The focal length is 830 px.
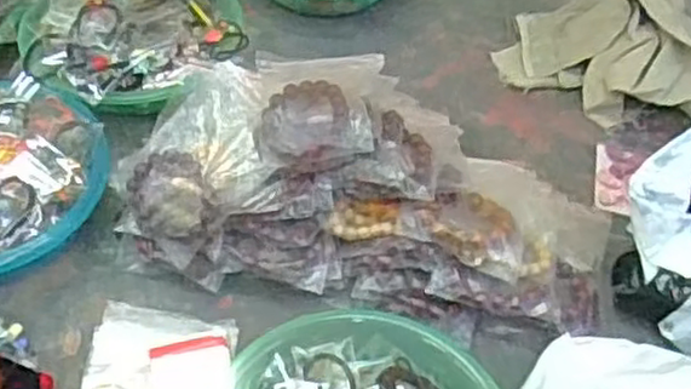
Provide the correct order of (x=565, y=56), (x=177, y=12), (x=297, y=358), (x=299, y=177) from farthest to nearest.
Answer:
(x=565, y=56) > (x=177, y=12) > (x=299, y=177) > (x=297, y=358)

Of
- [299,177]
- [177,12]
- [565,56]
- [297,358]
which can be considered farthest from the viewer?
[565,56]

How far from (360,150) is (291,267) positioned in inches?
4.91

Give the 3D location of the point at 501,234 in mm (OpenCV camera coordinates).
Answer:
(135, 34, 729)

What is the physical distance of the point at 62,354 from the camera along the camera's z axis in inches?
28.62

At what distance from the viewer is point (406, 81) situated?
0.99 meters

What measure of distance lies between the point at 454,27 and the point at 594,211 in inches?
12.50

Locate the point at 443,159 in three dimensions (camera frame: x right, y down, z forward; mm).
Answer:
(89, -32, 764)

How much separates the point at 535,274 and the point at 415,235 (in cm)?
11.5

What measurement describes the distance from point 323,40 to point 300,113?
0.30m

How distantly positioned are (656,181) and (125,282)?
0.49m

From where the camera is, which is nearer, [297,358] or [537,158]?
[297,358]

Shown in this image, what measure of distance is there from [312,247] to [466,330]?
0.16 metres

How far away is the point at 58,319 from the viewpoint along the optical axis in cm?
75.1

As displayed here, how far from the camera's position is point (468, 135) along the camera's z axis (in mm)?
918

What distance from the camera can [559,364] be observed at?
0.70 m

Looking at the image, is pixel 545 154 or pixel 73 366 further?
pixel 545 154

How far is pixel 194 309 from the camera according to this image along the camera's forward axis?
772mm

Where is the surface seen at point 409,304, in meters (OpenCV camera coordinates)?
(0.057, 0.099, 0.758)

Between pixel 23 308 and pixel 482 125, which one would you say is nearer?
pixel 23 308

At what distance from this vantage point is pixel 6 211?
71.7 centimetres

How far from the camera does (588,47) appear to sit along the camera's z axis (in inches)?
38.80

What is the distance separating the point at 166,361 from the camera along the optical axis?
2.360ft
